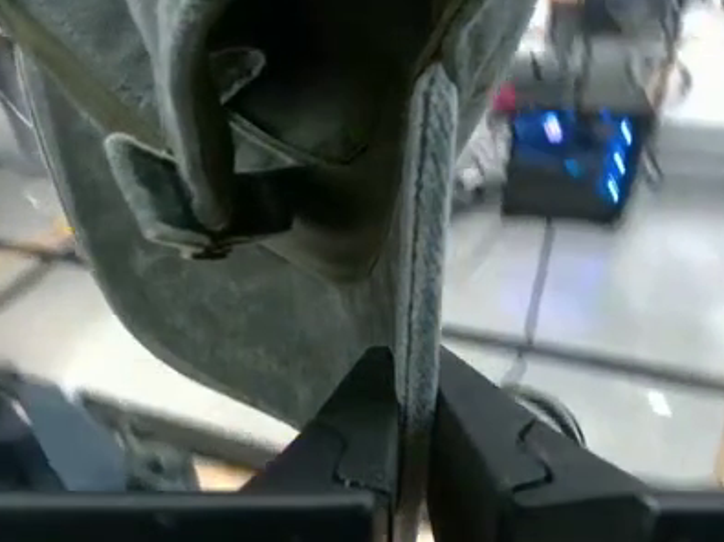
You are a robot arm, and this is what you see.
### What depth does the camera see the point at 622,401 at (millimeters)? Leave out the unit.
1600

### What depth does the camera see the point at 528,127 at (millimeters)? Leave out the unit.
2363

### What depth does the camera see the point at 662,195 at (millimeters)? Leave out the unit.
2500

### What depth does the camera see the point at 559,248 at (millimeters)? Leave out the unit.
2205

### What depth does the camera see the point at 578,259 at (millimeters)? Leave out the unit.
2151

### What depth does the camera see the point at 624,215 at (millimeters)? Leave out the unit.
2376

